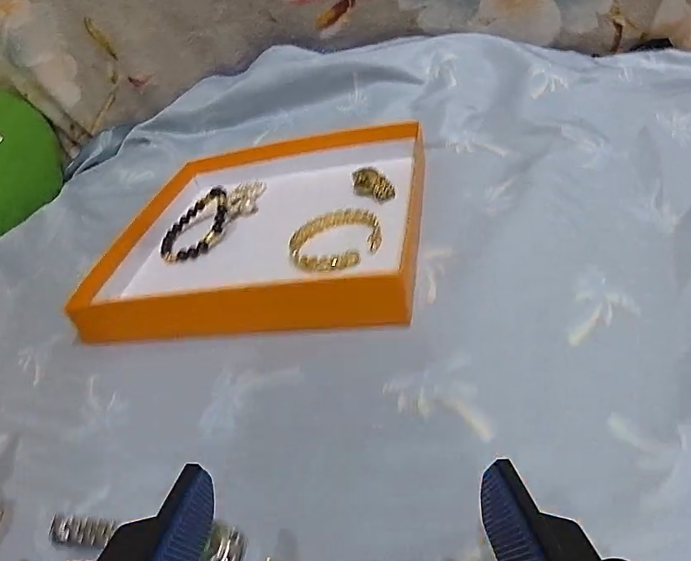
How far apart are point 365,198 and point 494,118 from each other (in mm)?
134

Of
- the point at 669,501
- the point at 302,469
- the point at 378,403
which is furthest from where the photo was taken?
the point at 378,403

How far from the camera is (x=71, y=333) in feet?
1.044

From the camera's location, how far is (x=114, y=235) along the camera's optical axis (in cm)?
42.2

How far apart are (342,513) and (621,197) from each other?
26.0 centimetres

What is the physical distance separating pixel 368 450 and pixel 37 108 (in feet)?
2.319

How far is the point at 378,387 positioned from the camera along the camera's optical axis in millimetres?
221

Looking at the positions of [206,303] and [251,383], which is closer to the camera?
[251,383]

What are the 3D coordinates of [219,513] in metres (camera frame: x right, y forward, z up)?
(-0.049, 0.182, -0.089)

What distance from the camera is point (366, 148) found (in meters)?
0.409

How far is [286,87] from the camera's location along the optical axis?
0.495 m

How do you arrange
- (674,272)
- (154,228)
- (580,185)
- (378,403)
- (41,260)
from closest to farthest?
(378,403) < (674,272) < (580,185) < (154,228) < (41,260)

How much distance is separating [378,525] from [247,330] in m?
0.134

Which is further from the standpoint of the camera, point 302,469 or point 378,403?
point 378,403

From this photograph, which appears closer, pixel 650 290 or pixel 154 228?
pixel 650 290

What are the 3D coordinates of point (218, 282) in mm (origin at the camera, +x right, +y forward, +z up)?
(-80, 323, 0)

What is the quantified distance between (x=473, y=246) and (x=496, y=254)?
0.016 m

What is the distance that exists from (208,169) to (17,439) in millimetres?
283

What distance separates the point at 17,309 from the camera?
0.369m

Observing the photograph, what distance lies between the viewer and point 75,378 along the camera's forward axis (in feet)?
0.901

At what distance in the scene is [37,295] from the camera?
377 millimetres

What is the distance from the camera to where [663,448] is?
0.520 ft

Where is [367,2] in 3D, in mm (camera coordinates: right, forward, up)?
(22, 491, 295)
